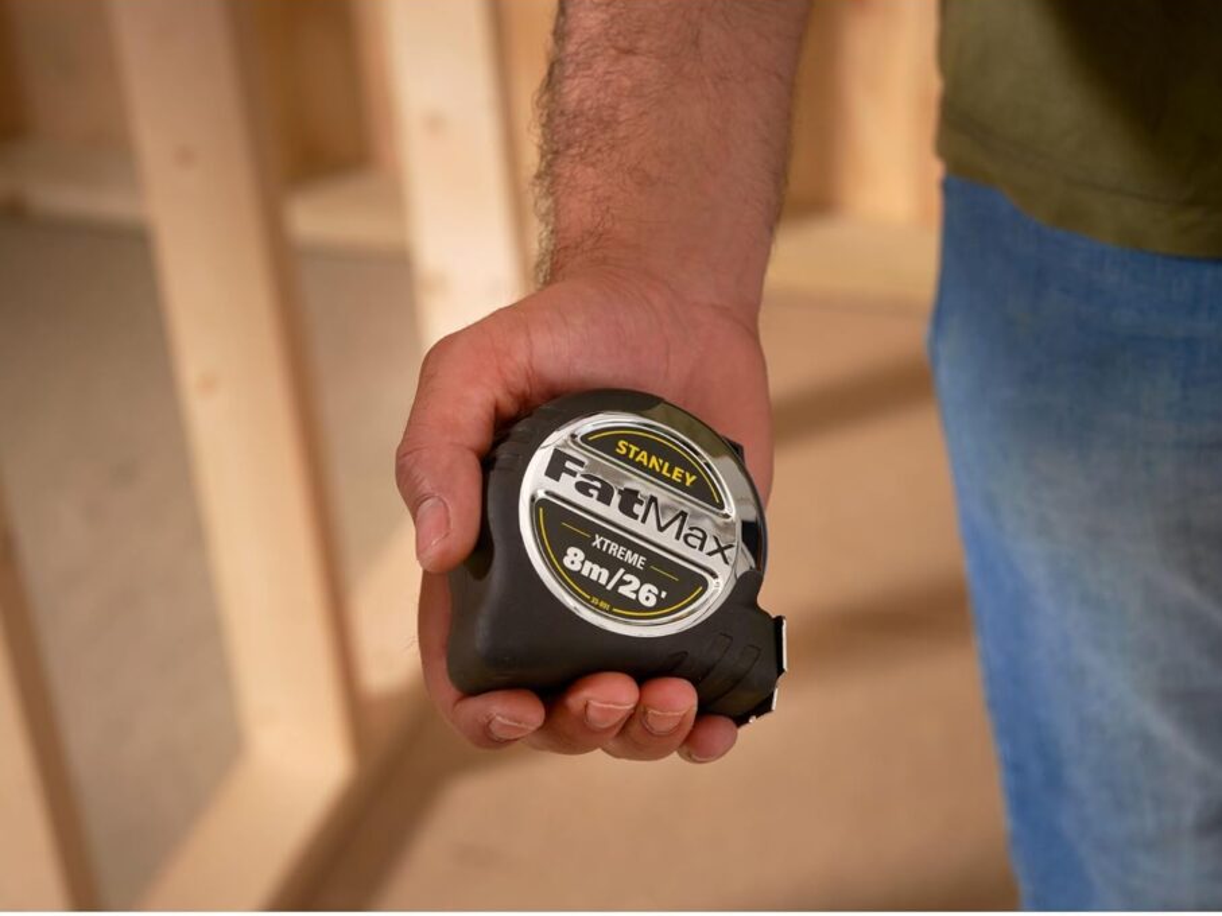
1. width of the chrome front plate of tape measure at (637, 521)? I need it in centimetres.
The chrome front plate of tape measure at (637, 521) measures 6.9 cm across.
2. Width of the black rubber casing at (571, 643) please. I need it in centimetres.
The estimated width of the black rubber casing at (571, 643) is 9.0 cm.
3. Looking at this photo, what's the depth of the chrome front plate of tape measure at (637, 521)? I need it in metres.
The chrome front plate of tape measure at (637, 521) is at a depth of 0.610 m.
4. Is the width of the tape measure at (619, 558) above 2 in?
yes
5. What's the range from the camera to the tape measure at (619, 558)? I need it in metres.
In camera coordinates, the tape measure at (619, 558) has a depth of 0.607 m.
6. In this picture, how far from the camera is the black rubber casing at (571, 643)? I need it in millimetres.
Seen from the camera, the black rubber casing at (571, 643) lies at a depth of 600 mm.
